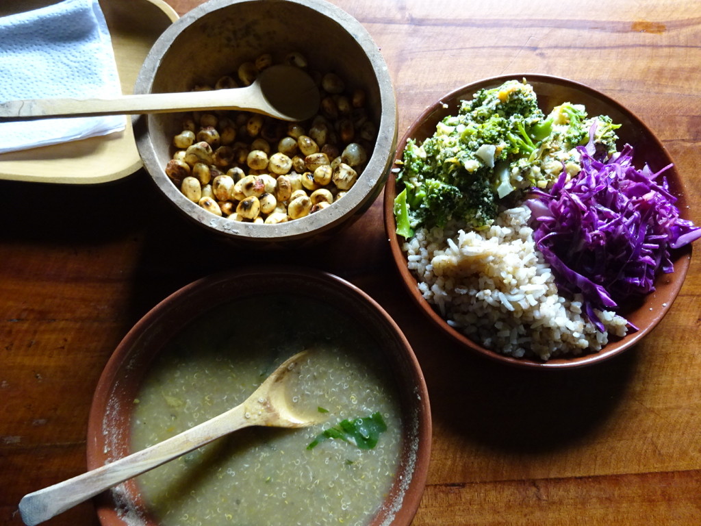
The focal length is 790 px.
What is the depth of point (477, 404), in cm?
45.9
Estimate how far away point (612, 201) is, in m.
0.43
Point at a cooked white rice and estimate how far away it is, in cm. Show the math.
Pixel: (502, 290)
Edges: (414, 237), (602, 346)
Size in pixels = √((602 - 414)² + (346 - 237)²) = 217 px
Physical size ≈ 11.8 cm
Distance = focal length × physical size / size in pixels = 790 × 11.8 / 217 = 43.0 cm
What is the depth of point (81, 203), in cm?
46.7
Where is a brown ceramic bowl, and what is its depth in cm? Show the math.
Pixel: (626, 135)
Edges: (462, 87), (649, 331)
Size in pixels = √((649 - 462)² + (331 - 87)²) = 307 px
Physical size ≈ 17.3 cm
Distance = focal length × physical size / size in pixels = 790 × 17.3 / 307 = 44.5 cm
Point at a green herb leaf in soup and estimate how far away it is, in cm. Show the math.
Pixel: (354, 432)
Edges: (307, 446), (386, 427)
Size in pixels = √((386 - 307)² + (446 - 427)²) = 81 px
Physical size ≈ 4.4 cm
Distance = focal length × physical size / size in pixels = 790 × 4.4 / 81 = 42.9 cm
